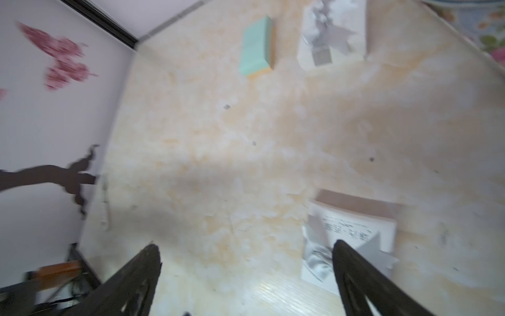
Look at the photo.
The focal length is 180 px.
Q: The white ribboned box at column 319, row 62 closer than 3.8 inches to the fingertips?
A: no
